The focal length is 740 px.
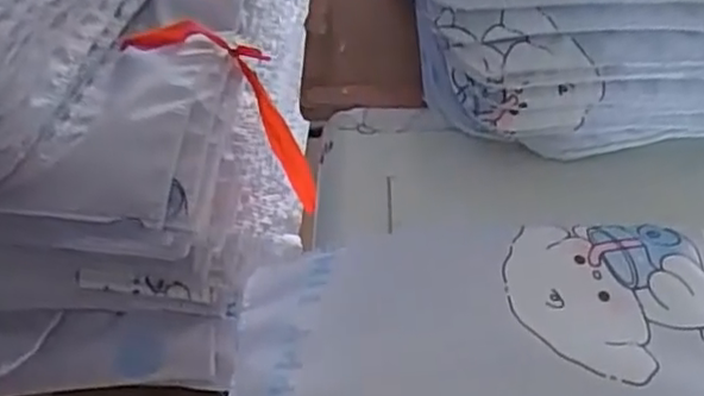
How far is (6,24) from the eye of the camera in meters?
0.647

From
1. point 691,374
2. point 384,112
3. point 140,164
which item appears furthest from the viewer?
point 140,164

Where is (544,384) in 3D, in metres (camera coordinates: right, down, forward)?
(0.108, 0.105, 0.413)

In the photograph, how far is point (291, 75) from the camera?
117.3cm

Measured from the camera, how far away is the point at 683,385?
41.0 centimetres

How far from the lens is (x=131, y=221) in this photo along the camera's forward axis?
2.349ft

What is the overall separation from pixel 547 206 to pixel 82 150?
43.0cm

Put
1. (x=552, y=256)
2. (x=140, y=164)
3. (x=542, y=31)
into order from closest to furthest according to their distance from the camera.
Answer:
(x=552, y=256)
(x=542, y=31)
(x=140, y=164)

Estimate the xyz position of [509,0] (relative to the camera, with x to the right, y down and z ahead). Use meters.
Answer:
(0.118, -0.147, 0.539)

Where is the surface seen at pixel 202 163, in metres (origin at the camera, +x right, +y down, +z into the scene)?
(-0.141, -0.034, 0.741)

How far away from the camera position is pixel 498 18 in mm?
545

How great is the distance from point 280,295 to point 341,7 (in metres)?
0.405

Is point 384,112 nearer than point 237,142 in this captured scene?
Yes

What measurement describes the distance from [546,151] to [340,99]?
182 mm

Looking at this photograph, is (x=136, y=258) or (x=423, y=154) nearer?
(x=423, y=154)

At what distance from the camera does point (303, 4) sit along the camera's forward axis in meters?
1.162

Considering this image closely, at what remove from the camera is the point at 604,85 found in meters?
0.535

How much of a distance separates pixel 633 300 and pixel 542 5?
22.4 cm

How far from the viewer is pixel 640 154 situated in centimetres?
57.7

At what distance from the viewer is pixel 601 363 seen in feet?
1.379

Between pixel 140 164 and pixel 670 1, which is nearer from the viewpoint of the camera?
pixel 670 1

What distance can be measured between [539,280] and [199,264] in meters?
0.454

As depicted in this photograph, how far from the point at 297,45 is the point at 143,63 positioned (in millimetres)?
421
